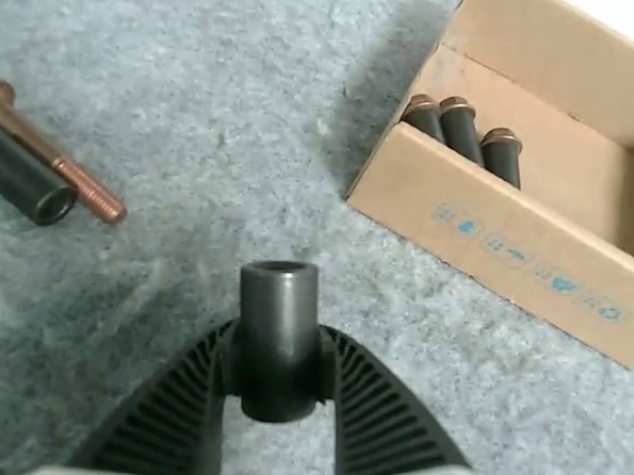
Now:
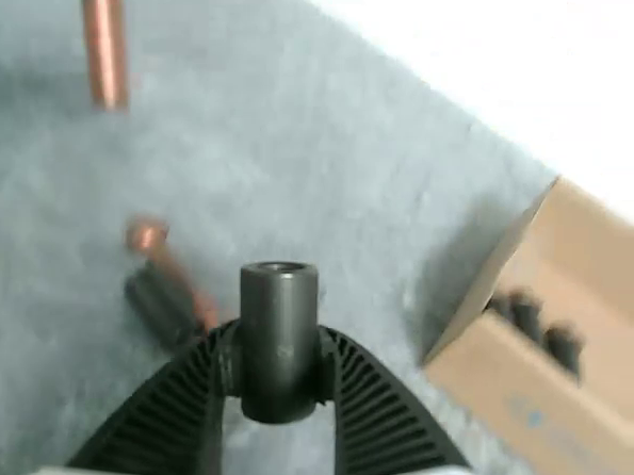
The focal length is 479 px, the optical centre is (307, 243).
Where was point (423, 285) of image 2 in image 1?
[343, 113]
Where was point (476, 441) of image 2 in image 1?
[412, 262]
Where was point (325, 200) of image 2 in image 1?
[216, 31]
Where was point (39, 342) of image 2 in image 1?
out of view
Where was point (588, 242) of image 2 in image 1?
[521, 32]
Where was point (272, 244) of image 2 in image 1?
[155, 91]
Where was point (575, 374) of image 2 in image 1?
[511, 176]
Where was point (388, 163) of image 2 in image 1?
out of view
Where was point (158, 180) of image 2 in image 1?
out of view
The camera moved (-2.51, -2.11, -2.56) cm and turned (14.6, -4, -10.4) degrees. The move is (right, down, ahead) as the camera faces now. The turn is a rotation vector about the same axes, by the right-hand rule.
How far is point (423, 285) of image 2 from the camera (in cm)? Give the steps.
Same point in image 1: (343, 113)
Lens distortion: small
With the camera's turn undone = (343, 113) rotated by (-14.6, 4, 10.4) degrees = (387, 248)
Disparity in y = 248 − 285 = -37 px
Pixels from centre = 248 − 243 = 5 px
Depth = (focal length × move down − pixels from centre × move ahead) / disparity = (479 × (-2.11) − 5 × (-2.56)) / (-37) = (-1010.69 − (-12.8)) / (-37) = -997.89 / (-37) = 27.0 cm
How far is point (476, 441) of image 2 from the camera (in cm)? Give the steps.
Same point in image 1: (412, 262)
Lens distortion: small
With the camera's turn undone = (412, 262) rotated by (-14.6, 4, 10.4) degrees = (437, 413)
Disparity in x = 437 − 476 = -39 px
Pixels from centre = 437 − 307 = 130 px
Depth = (focal length × move right − pixels from centre × move ahead) / disparity = (479 × (-2.51) − 130 × (-2.56)) / (-39) = (-1202.29 − (-332.8)) / (-39) = -869.49 / (-39) = 22.3 cm
